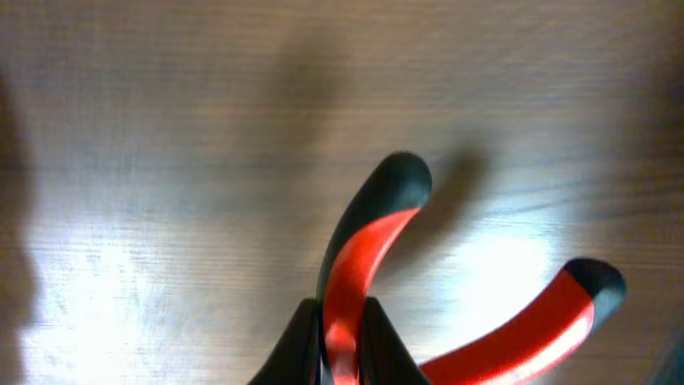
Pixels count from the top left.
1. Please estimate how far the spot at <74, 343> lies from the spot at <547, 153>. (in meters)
0.172 m
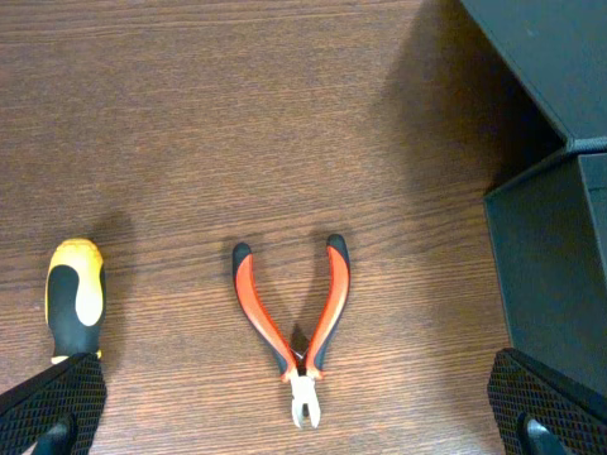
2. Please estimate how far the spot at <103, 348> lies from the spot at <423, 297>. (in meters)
0.192 m
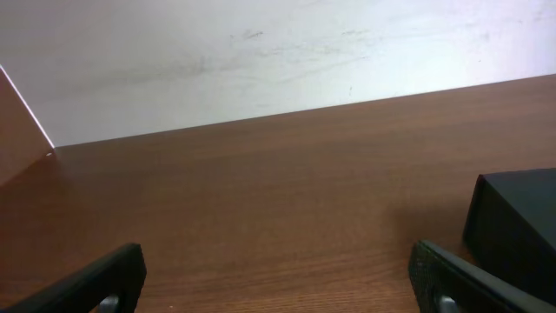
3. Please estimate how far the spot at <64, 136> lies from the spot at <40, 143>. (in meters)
0.048 m
